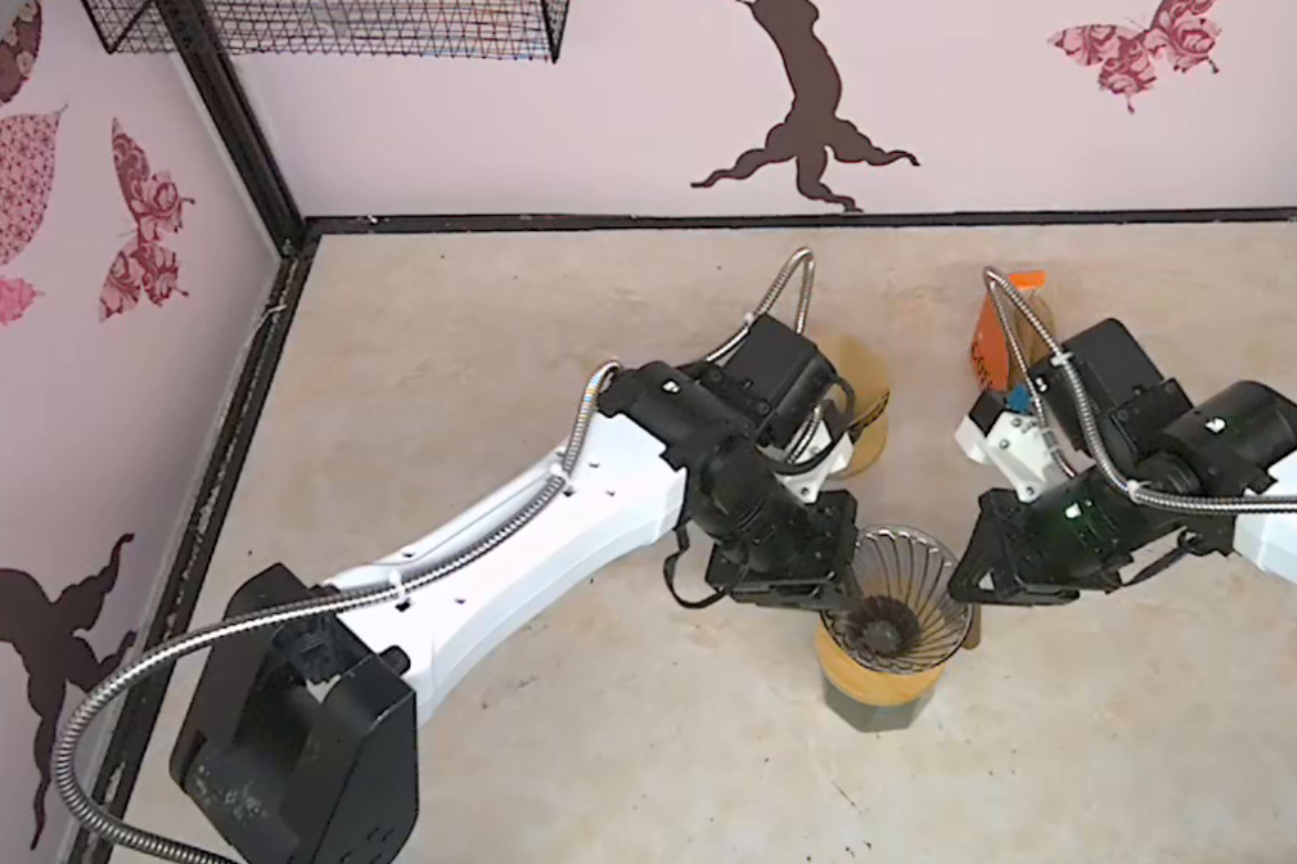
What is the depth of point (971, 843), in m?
0.828
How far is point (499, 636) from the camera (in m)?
0.512
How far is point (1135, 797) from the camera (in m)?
0.843
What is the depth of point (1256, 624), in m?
0.933
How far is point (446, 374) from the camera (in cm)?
110.1
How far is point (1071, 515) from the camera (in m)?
0.677
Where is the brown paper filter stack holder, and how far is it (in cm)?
(1003, 348), 101.3 cm
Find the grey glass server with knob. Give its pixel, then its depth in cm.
(873, 716), 85.9 cm
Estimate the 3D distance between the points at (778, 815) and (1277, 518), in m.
0.474
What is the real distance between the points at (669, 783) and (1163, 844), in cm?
37.5
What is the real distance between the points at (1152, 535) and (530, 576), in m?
0.367
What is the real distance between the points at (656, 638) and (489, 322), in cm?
39.3
